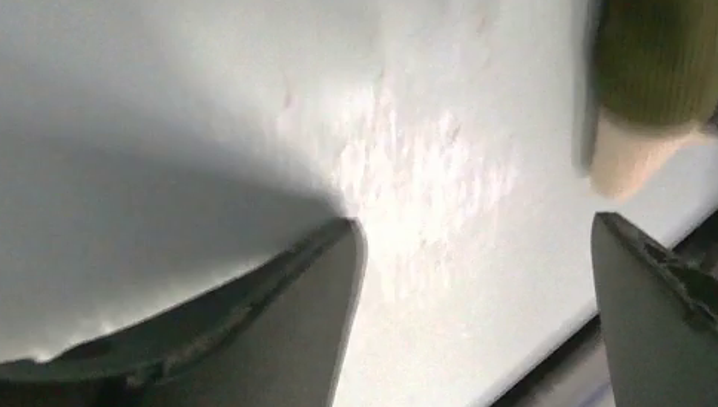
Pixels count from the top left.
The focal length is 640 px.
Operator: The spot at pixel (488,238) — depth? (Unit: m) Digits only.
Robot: 0.211
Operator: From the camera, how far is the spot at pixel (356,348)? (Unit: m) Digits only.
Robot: 0.193
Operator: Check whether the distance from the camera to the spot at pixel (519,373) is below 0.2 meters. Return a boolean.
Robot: False
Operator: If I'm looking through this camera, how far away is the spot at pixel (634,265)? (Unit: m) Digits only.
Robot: 0.105
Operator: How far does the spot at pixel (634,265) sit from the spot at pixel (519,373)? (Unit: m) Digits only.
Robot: 0.213
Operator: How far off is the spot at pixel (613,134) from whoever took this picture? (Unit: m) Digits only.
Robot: 0.199
